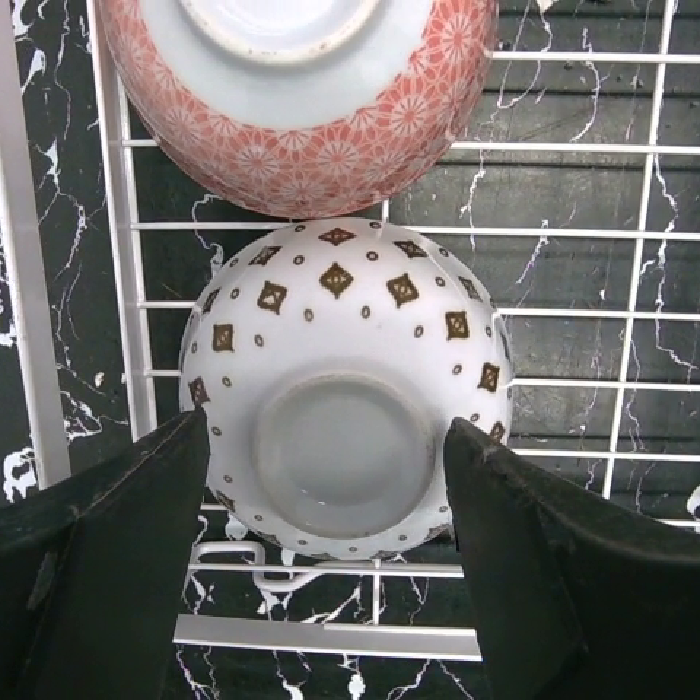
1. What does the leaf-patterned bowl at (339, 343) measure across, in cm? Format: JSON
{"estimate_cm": 9.7}
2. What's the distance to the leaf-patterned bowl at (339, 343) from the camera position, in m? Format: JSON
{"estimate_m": 0.150}
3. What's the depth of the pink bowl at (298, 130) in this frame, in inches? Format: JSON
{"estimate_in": 5.5}
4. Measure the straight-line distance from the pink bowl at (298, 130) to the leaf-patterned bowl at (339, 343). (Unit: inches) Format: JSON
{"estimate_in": 2.1}
